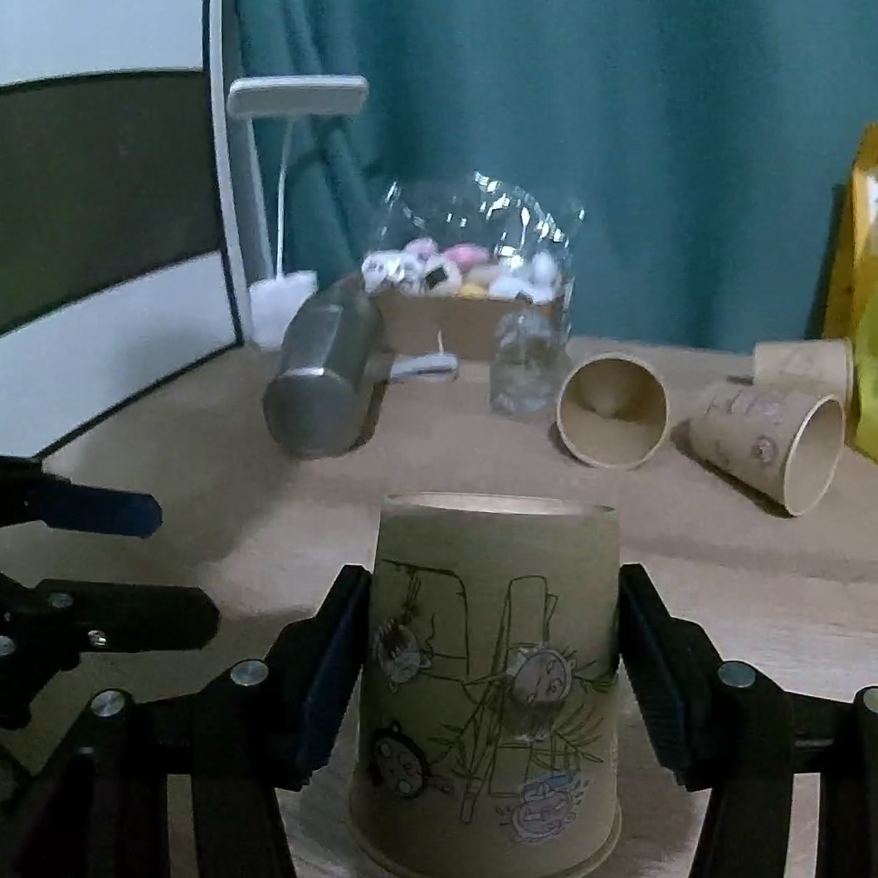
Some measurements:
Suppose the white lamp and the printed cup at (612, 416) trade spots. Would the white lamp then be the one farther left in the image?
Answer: no
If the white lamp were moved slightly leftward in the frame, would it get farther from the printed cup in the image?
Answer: yes
